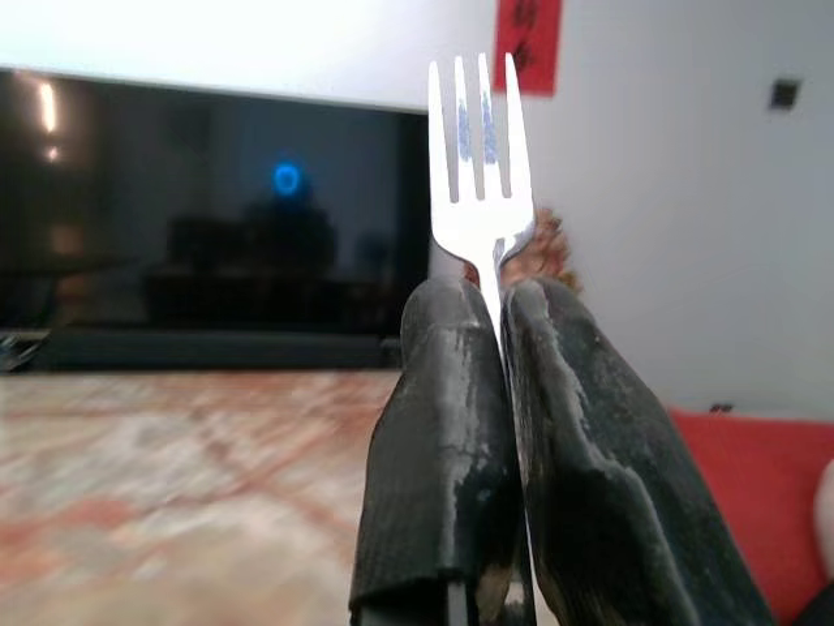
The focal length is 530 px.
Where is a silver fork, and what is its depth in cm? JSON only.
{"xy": [485, 231], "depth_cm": 11.5}
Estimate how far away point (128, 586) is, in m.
0.35
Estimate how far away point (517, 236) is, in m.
0.11
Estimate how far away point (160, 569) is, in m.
0.36
